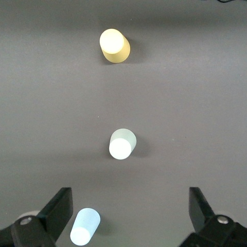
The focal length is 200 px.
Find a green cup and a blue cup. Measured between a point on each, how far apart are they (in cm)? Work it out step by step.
Green cup: at (122, 144), depth ≈ 50.5 cm
Blue cup: at (85, 226), depth ≈ 55.1 cm
Gap in the image plane ≈ 25.6 cm
Depth gap = 55.1 − 50.5 = 4.6 cm
Straight-line distance = √(gap in the image plane² + depth gap²) = √(25.6² + 4.6²) = 26.0 cm
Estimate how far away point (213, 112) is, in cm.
57.0
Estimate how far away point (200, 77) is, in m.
0.554
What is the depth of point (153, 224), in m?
0.632
